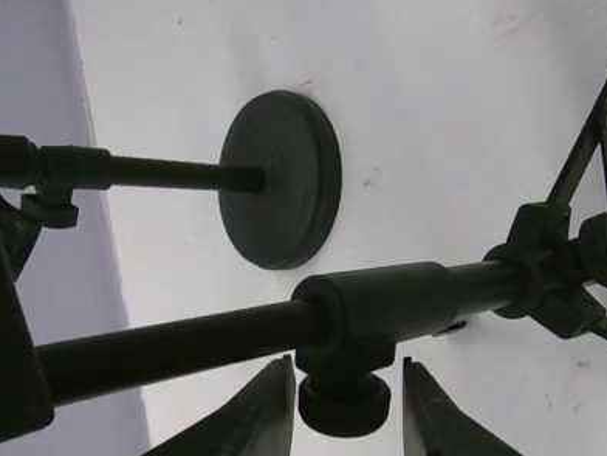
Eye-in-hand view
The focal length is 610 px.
How far is it from the fingertips to the knob @ <342, 407>?

0.018m

